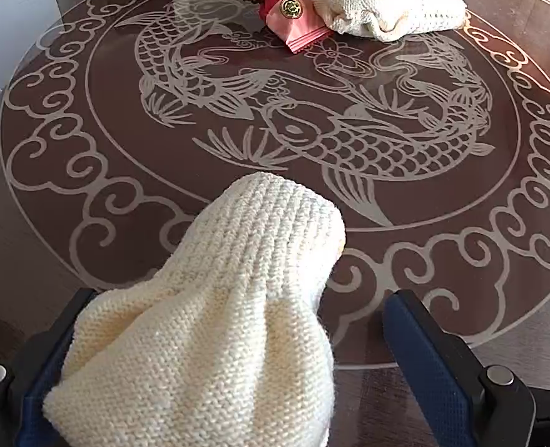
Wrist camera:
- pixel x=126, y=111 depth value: 16.7 centimetres.
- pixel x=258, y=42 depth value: 20.3 centimetres.
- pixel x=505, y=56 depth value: 22.3 centimetres.
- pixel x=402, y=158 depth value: 16.1 centimetres.
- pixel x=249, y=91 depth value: 17.8 centimetres.
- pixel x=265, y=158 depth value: 15.6 centimetres.
